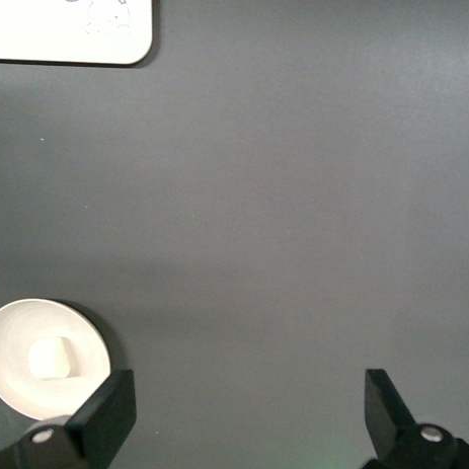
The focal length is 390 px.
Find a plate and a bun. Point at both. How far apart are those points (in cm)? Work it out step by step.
Plate: pixel (7, 349), depth ≈ 59.2 cm
Bun: pixel (49, 357), depth ≈ 59.1 cm
Difference in the image plane ≈ 6.5 cm
Depth difference = 59.2 − 59.1 = 0.1 cm
Total distance = √(difference in the image plane² + depth difference²) = √(6.5² + 0.1²) = 6.5 cm
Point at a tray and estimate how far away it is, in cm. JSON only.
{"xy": [44, 30], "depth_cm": 49.2}
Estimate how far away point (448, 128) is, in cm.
48.4
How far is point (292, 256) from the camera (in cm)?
53.6
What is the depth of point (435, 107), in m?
0.480
